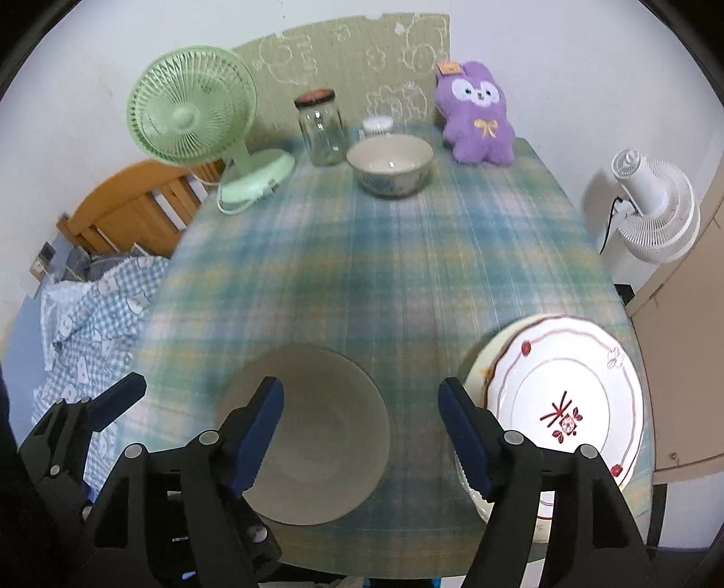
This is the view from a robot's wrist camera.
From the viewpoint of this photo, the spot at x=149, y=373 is 30.7cm away.
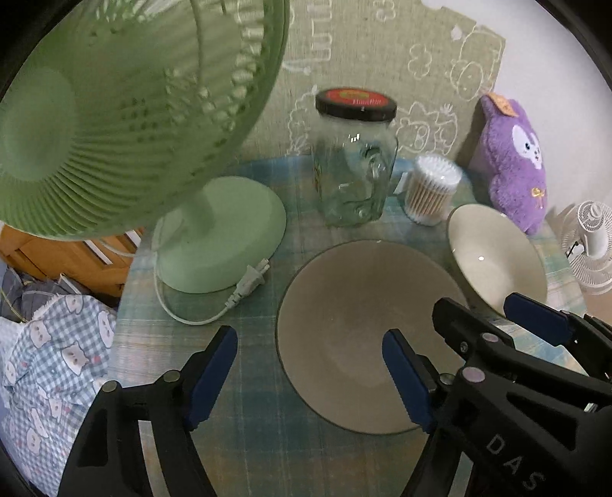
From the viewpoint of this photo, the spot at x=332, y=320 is 16.7cm away.
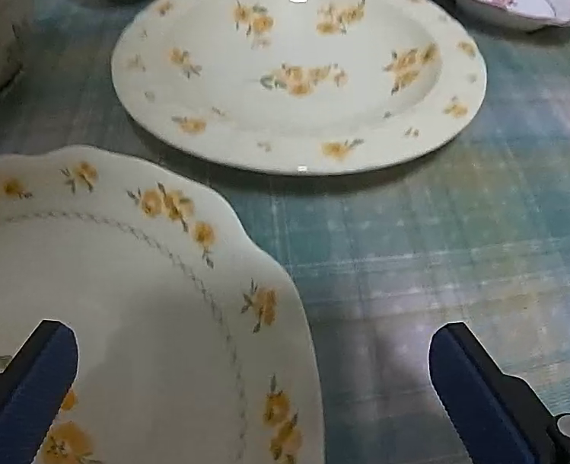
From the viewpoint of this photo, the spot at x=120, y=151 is 23.6cm away.
